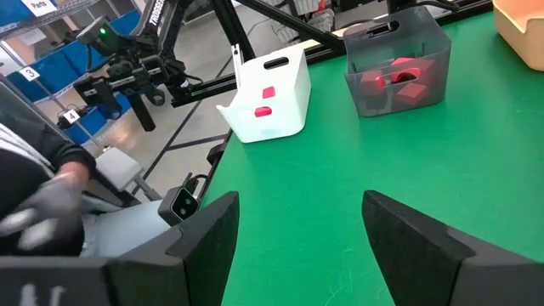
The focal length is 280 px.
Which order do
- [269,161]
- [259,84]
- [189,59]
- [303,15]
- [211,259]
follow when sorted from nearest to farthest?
[211,259], [269,161], [259,84], [303,15], [189,59]

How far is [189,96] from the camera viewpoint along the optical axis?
757 millimetres

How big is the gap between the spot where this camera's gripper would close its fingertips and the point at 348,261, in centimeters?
18.5

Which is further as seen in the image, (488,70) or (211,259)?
(488,70)

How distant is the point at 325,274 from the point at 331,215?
0.220 ft

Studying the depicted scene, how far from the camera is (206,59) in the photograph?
3555 millimetres

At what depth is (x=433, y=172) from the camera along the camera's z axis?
0.297 m

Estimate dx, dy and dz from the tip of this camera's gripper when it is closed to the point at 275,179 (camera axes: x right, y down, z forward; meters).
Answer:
(-0.007, 0.017, 0.278)

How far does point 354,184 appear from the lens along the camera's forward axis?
1.074 ft

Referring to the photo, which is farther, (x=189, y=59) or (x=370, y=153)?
(x=189, y=59)

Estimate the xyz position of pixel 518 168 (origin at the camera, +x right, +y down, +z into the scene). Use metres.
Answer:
(0.237, 0.014, 0.263)

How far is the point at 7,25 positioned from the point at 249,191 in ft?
9.300

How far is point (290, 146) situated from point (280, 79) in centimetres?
18.1

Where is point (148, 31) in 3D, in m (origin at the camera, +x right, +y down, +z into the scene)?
(-0.295, -0.291, 0.642)

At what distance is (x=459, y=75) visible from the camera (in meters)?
0.397

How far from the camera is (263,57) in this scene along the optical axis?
1.837ft

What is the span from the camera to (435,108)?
36.8 centimetres

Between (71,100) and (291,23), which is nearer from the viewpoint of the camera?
(291,23)

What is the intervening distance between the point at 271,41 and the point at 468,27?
2418 millimetres

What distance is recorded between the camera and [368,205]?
99mm

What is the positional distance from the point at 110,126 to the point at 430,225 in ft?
11.254

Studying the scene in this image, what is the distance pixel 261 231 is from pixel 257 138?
17.8 centimetres

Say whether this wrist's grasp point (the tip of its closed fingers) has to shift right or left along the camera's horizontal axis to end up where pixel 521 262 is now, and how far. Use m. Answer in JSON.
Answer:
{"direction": "right", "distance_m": 0.038}

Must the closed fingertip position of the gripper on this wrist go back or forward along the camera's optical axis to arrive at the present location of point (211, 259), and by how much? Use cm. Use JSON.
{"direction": "back", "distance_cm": 3.6}

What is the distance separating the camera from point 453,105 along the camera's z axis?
359mm

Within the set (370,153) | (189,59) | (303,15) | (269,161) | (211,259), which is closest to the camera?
(211,259)

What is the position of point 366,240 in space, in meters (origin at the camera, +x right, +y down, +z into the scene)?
(0.092, 0.085, 0.270)
